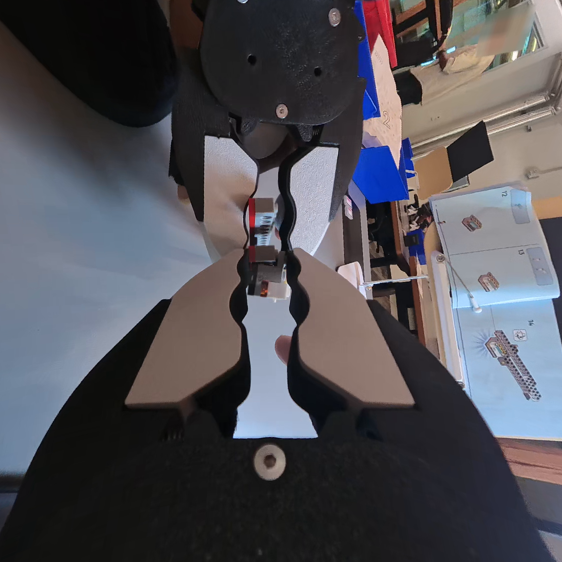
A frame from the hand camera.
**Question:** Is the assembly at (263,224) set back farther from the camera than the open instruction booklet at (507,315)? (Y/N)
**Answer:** N

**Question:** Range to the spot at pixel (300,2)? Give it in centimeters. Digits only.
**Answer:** 10.6

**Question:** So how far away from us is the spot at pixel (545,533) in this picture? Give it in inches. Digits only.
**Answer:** 43.1

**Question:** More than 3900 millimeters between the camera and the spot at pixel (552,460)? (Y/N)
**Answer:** N

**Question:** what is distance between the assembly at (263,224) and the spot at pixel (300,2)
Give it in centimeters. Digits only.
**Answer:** 9.2

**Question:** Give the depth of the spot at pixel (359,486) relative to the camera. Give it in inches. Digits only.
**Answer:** 1.9

